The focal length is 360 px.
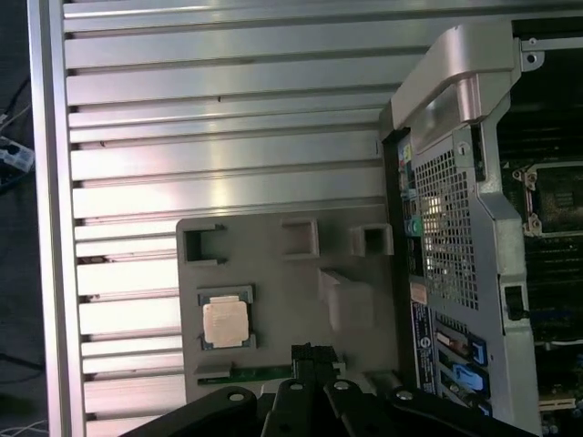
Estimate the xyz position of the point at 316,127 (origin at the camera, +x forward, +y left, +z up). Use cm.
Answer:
(37.9, -2.6, 10.0)

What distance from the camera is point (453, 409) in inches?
4.15

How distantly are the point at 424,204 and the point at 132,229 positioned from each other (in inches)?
11.27

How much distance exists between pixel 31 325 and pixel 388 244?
1.292 m

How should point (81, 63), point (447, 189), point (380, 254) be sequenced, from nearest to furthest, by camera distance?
point (447, 189) → point (380, 254) → point (81, 63)

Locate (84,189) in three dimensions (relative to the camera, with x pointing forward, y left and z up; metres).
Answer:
(0.370, 0.214, 0.034)

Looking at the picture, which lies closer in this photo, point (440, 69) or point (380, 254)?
point (440, 69)

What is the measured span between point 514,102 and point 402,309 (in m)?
0.232

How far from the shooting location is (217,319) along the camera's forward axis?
0.348 metres

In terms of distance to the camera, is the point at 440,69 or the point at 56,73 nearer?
the point at 440,69

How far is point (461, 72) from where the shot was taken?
0.215 m

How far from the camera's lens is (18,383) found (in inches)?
45.66

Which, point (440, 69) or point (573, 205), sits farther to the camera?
point (573, 205)

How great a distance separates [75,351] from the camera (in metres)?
0.363

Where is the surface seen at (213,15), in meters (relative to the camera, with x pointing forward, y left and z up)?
(0.381, 0.083, 0.222)

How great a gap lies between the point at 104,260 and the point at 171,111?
172mm

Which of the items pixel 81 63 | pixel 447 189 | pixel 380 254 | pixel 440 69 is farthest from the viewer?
pixel 81 63

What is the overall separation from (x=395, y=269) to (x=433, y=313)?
60mm

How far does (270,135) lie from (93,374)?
30.8 cm

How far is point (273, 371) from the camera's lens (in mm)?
358

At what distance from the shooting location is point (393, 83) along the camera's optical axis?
38.2 centimetres

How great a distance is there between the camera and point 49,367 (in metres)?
0.361

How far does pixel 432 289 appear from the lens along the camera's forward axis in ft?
0.995
